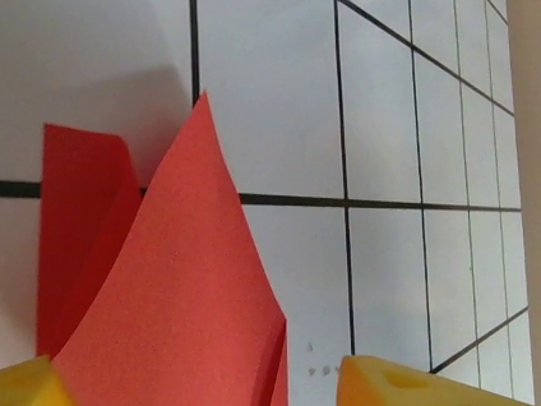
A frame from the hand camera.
Operator: How long is a straight line from the fingertips to the paper at x=198, y=381? Reply in plain English.
Robot: About 42mm straight-line.
